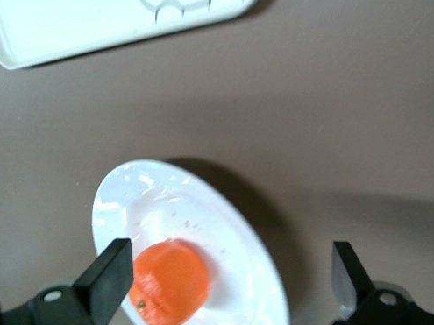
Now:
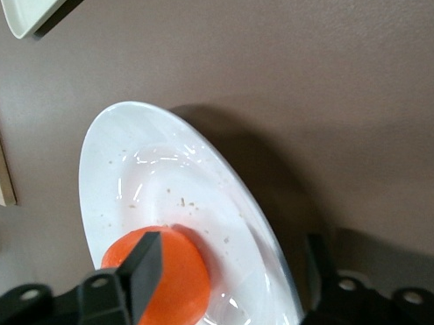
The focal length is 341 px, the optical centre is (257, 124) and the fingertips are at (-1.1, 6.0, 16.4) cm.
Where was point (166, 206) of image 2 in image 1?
[169, 225]
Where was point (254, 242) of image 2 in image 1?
[246, 251]
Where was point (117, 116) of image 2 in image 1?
[128, 170]
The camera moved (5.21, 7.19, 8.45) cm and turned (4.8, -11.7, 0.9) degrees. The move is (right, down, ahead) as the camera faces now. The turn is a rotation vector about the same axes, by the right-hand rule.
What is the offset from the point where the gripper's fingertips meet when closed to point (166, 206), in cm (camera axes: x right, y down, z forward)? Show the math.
Same point in image 1: (169, 225)
Lens distortion: small
With the camera's turn undone = (169, 225) rotated by (-4.8, 11.7, -0.9) degrees = (241, 254)
Shift in x = 241 − 166 = 75 px
Pixels from centre = 241 − 257 = -16 px
Depth = (focal length × move right − pixels from centre × move ahead) / shift = (341 × 5.21 − (-16) × 8.45) / 75 = (1776.61 − (-135.2)) / 75 = 1911.81 / 75 = 25.5 cm
Right of the camera = (x − centre x) × depth / focal length = (166 − 257) × 25.5 / 341 = -6.8 cm
Down from the camera = (y − centre y) × depth / focal length = (206 − 124) × 25.5 / 341 = 6.1 cm
From the fingertips = (right, down, depth) − fingertips = (-6.8, 6.1, 25.5) − (-1.1, 6.0, 16.4) = (-5.7, 0.1, 9.1) cm
Between the fingers? no
